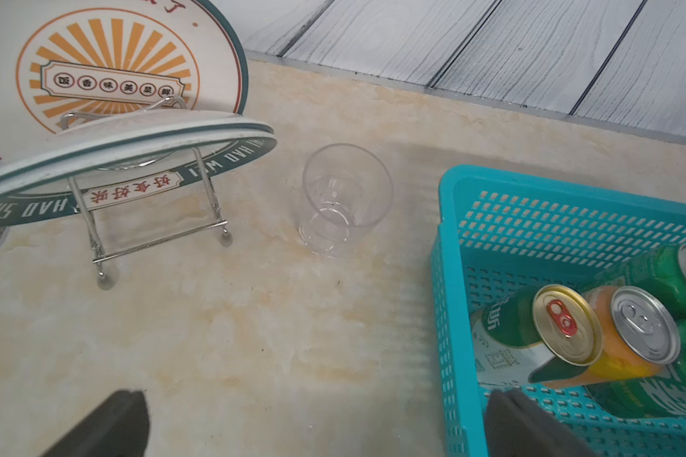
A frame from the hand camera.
Q1. In the left-right direction, how far is the turquoise basket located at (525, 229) from the fingers? Measure in mm. Reply in plain English.
A1. Best guess: 224 mm to the right.

Q2. How far should I advance the hand so its fingertips are level with the turquoise basket? Measure in mm. Reply in plain English.
A2. 253 mm ahead.

